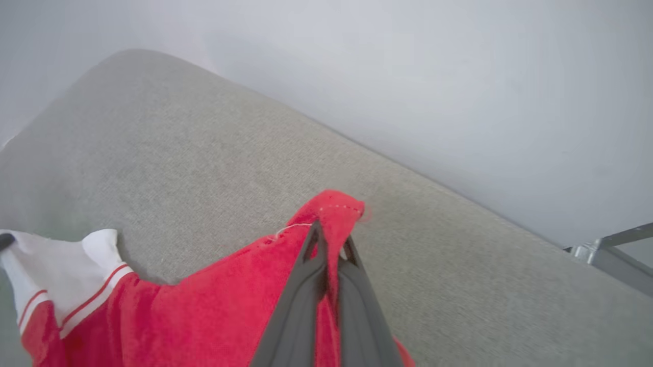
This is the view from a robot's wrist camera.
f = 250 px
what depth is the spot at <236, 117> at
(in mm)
315 mm

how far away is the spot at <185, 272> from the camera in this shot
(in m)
0.233 m

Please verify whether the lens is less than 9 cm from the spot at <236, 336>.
No

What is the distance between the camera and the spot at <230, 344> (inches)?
7.2 in

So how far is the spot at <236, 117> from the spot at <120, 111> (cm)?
17.4 cm

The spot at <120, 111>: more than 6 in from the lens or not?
Yes

